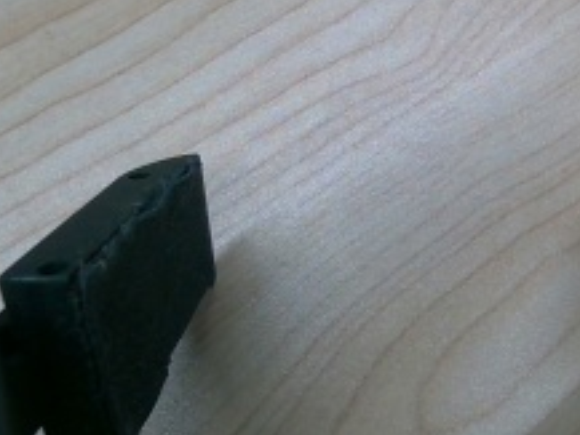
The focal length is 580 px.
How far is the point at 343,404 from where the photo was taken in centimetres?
9.7

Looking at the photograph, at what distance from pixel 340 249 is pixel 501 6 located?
6.6cm

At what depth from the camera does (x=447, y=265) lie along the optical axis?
0.102 m

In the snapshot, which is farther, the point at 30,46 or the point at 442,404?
the point at 30,46

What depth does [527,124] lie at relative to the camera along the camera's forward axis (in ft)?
0.362

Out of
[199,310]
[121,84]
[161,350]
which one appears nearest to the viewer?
[161,350]

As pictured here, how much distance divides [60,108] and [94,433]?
7.6 centimetres

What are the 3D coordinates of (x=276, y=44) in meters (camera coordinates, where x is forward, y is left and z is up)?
(0.126, 0.002, 0.037)

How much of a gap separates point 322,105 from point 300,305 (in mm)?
41

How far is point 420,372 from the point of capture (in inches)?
3.80

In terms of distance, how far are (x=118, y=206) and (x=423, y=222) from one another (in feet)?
0.175

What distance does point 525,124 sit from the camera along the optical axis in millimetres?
110

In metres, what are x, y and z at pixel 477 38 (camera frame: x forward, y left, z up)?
(0.120, -0.040, 0.039)

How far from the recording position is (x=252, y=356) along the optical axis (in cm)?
10.2

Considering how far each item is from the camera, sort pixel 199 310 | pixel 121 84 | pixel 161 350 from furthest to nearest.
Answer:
1. pixel 121 84
2. pixel 199 310
3. pixel 161 350

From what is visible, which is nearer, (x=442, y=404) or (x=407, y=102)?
(x=442, y=404)

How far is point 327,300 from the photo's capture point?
104mm

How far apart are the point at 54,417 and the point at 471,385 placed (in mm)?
61

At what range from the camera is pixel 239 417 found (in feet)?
0.324

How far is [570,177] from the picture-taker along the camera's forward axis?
0.105 m

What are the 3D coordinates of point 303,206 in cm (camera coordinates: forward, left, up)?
(11.1, -0.3, 0.2)

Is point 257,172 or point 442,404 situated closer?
point 442,404

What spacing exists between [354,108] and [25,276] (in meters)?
0.071
